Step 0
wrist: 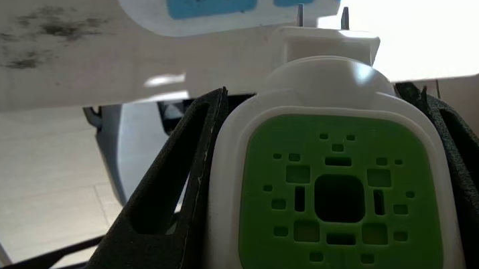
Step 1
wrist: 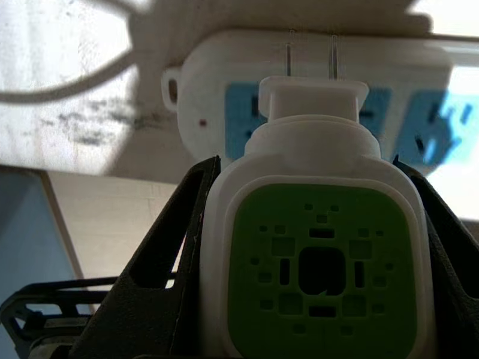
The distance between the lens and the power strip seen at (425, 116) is 5.9 in.
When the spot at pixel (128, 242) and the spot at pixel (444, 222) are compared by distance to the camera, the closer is the spot at pixel (444, 222).
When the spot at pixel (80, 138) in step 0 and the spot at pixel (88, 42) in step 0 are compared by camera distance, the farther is the spot at pixel (80, 138) in step 0.
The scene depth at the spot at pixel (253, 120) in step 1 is 5.9 in.
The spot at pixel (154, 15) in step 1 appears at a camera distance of 6.3 in.
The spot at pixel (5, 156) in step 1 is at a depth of 8.3 in.
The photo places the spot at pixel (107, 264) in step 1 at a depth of 62.3 in.
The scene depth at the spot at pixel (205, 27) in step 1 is 6.3 in.
